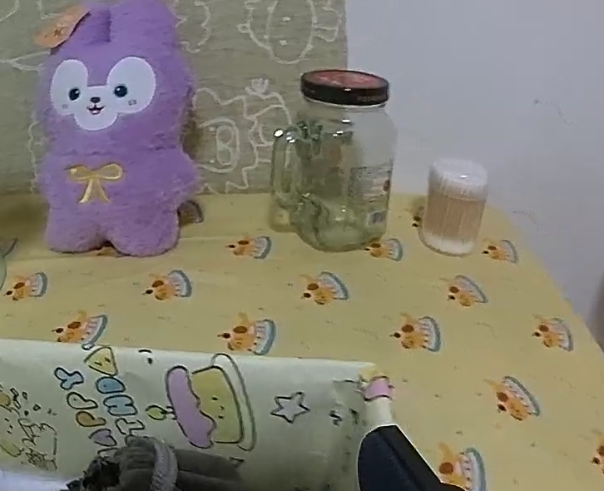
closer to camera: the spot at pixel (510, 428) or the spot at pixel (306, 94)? The spot at pixel (510, 428).
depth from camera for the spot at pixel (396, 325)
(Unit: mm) 363 mm.
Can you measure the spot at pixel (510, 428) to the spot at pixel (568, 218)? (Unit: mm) 426 mm.
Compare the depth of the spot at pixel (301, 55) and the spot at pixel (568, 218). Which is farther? The spot at pixel (568, 218).
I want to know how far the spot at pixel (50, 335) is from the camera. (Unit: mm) 325 mm.
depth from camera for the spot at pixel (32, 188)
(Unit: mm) 490 mm.
